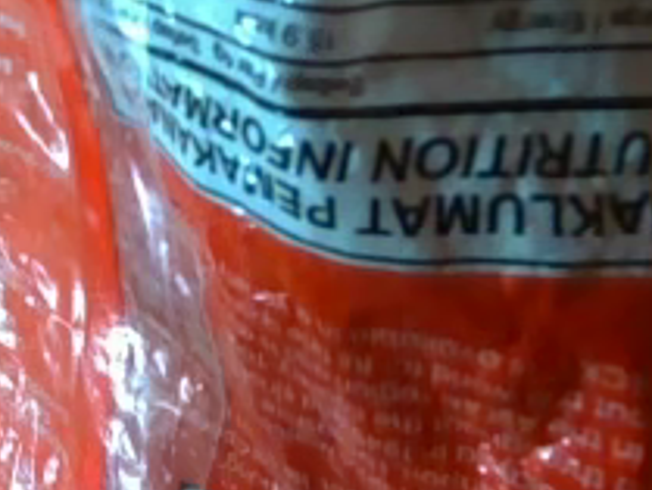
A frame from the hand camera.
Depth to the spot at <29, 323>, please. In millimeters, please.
95 millimeters
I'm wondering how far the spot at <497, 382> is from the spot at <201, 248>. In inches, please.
0.8 inches
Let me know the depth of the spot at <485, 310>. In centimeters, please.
6.3 centimeters
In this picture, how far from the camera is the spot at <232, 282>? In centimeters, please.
6.8 centimeters
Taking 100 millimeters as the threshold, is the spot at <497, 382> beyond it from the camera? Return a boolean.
False
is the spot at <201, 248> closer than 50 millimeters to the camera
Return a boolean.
False
